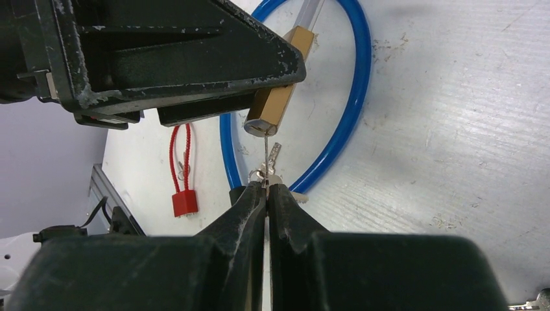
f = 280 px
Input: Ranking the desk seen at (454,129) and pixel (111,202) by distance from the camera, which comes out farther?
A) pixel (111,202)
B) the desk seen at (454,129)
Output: A
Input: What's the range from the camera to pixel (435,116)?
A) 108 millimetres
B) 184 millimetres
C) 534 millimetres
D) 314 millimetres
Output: B
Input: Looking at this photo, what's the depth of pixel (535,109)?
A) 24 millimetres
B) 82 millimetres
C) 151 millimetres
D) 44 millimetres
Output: C
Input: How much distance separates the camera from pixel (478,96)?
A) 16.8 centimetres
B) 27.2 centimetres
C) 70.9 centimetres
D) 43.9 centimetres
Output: A
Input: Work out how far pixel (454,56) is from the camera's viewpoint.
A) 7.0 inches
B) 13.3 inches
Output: A
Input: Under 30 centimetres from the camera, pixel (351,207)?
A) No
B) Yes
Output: B
